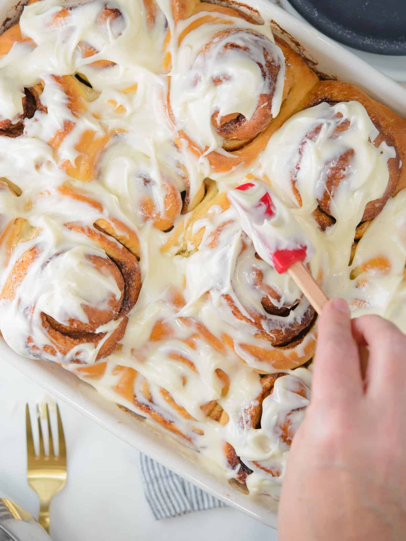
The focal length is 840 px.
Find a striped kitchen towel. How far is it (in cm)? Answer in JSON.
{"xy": [172, 492], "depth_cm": 56.6}
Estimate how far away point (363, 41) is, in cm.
53.2
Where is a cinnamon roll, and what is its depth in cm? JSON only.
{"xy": [243, 290], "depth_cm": 46.0}
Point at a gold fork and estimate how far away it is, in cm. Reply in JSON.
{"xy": [46, 465], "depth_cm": 57.5}
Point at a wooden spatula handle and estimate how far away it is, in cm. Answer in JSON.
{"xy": [320, 301], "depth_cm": 41.3}
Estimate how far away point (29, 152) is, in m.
0.48
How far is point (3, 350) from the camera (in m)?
0.50
